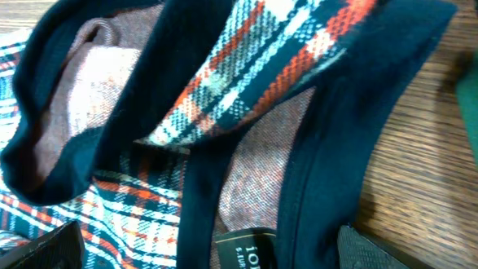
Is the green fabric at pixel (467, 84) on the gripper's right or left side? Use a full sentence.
Aligning the TCP with the green fabric at pixel (467, 84) requires a shift to the right.

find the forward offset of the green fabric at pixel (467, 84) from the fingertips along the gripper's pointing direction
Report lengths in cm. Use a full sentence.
To be level with the green fabric at pixel (467, 84), the gripper must still advance 1.2 cm.

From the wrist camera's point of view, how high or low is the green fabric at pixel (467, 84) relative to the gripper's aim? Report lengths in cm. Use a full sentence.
In the gripper frame, the vertical correction needed to align with the green fabric at pixel (467, 84) is 5.2 cm up.

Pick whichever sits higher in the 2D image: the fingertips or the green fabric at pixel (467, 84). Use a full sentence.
The green fabric at pixel (467, 84) is higher in the 2D image.

